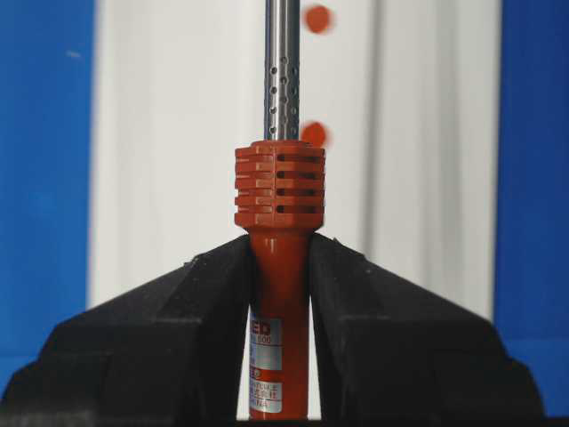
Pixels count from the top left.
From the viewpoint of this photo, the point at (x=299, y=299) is 0.15 m away.
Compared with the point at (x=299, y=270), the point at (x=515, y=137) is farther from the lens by 0.19 m.
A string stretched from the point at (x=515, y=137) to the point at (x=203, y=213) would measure 0.19 m.
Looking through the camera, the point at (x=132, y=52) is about 0.31 m away.
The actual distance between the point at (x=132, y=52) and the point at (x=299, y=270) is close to 0.20 m.
